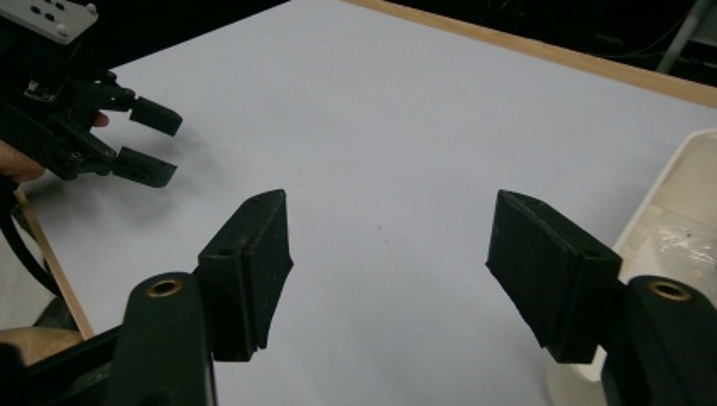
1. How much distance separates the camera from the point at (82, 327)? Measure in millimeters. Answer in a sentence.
The z-distance from the camera to the point at (82, 327) is 239 millimeters.
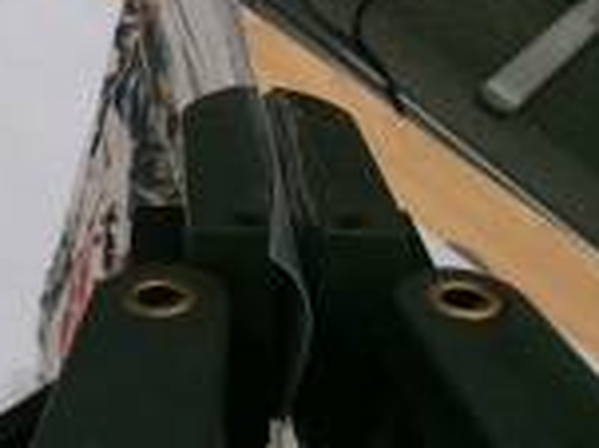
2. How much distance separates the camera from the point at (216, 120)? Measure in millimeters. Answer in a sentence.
The z-distance from the camera to the point at (216, 120) is 102 millimeters.
